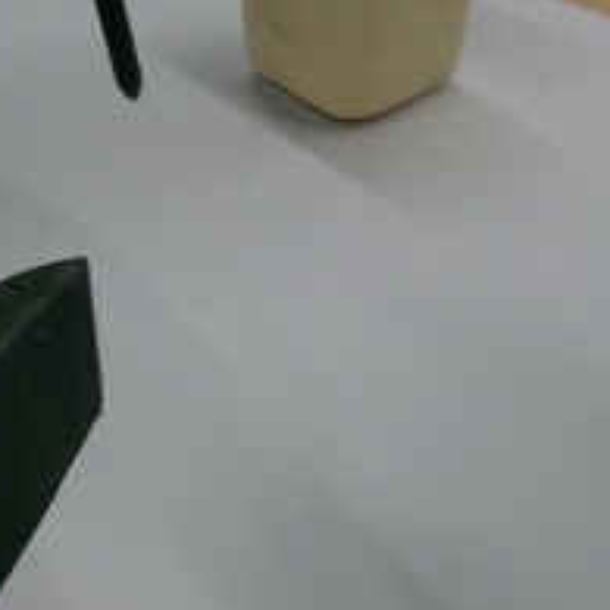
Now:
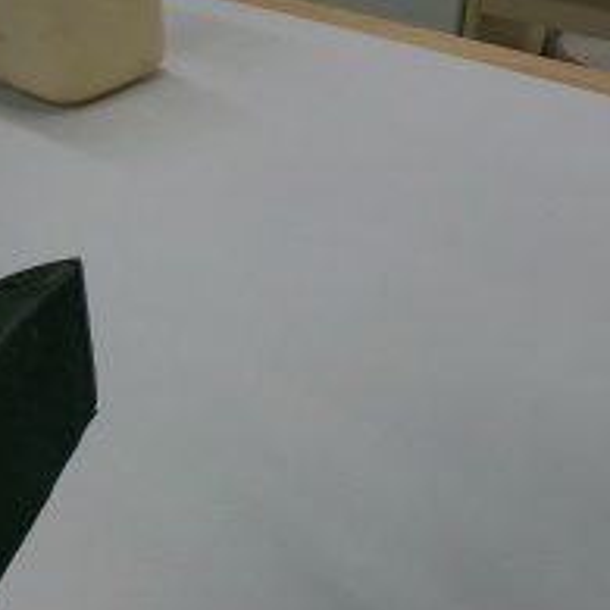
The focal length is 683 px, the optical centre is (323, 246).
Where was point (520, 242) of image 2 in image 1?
out of view
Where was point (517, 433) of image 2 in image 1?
out of view
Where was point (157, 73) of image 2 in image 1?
[446, 85]
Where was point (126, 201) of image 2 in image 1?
[447, 284]
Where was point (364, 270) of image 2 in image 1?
out of view
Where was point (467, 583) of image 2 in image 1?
out of view
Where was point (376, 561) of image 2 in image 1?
out of view
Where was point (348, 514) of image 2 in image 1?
out of view
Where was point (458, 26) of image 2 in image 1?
out of view
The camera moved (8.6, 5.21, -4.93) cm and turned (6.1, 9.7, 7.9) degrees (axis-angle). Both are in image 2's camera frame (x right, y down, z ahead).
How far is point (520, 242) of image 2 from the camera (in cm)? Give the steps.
Same point in image 1: out of view, so can't triangulate
Depth ≈ 26.2 cm
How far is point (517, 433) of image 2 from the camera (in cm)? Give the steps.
Same point in image 1: out of view, so can't triangulate
Depth ≈ 18.7 cm
